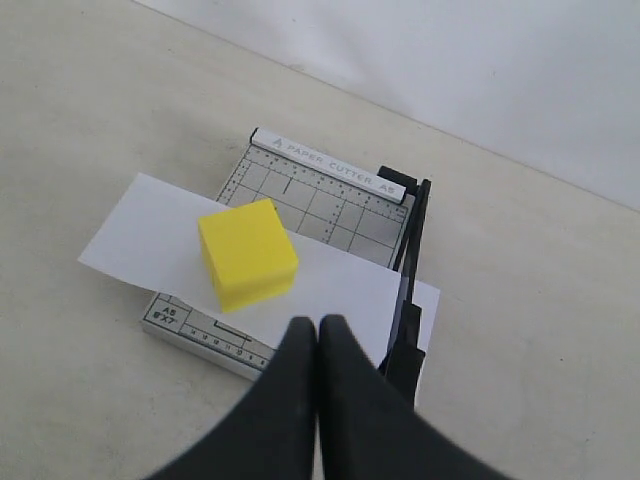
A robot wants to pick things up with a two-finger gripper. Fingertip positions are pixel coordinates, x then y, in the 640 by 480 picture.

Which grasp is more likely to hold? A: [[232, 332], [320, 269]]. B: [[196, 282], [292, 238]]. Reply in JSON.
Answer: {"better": "B", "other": "slips"}

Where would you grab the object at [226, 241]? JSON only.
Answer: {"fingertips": [[196, 275], [292, 242]]}

